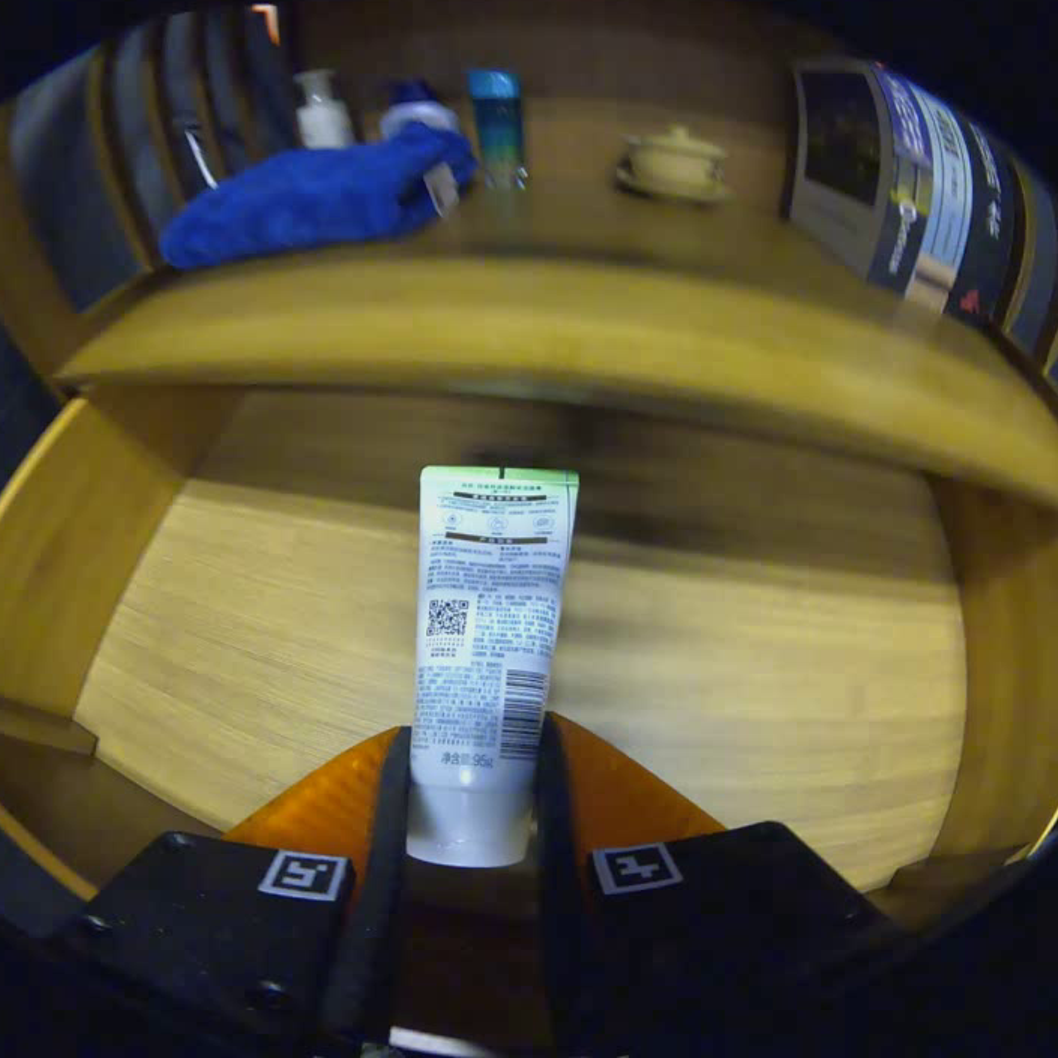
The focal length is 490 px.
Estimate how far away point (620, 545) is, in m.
0.241
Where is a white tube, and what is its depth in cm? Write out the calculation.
Location: (491, 640)
Edge pixels: (416, 664), (550, 670)
Span in the image = sqrt((550 - 416)**2 + (670 - 664)**2) = 134 px
Actual span ~ 3.6 cm
Distance from the camera = focal length * actual span / span in the image = 490 * 3.6 / 134 = 13.2 cm
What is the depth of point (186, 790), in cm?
17.5
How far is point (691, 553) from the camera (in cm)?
23.5
